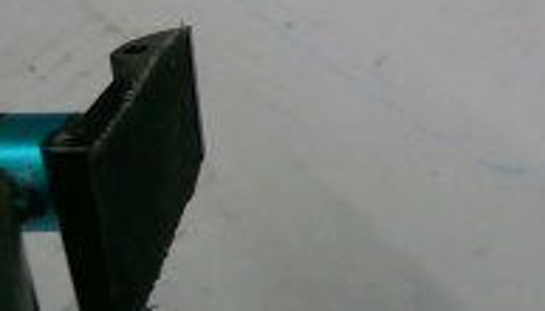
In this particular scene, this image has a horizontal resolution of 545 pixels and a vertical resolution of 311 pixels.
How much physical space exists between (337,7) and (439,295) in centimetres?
11.5

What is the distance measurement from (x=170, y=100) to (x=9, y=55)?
6.15 inches

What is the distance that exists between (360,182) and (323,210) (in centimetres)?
1.4

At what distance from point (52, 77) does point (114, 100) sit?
0.149 m

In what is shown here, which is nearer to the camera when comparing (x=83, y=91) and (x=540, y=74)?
(x=540, y=74)

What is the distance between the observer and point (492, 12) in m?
0.214

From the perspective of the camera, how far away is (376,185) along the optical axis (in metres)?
0.180

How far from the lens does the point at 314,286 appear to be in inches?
6.54

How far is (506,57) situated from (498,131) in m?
0.032

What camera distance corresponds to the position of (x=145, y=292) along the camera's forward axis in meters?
0.091

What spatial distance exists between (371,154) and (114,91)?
11.1 cm

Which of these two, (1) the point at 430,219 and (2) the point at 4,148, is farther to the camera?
(1) the point at 430,219

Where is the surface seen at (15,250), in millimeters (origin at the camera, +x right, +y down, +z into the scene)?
(-26, 10, 68)

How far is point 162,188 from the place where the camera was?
97mm

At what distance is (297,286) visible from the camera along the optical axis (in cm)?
16.7

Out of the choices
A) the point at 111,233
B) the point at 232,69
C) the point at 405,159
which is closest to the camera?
the point at 111,233

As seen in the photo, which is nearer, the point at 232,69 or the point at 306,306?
the point at 306,306

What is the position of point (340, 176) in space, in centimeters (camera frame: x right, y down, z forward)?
(2.1, 0.6, 18.4)

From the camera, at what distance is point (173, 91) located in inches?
4.05

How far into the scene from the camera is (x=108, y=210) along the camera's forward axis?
0.080 m

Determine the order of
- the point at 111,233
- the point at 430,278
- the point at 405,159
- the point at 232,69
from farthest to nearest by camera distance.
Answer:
the point at 232,69 → the point at 405,159 → the point at 430,278 → the point at 111,233

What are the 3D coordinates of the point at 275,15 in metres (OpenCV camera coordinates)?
(0.001, -0.052, 0.227)

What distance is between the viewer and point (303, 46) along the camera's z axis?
21.7 centimetres
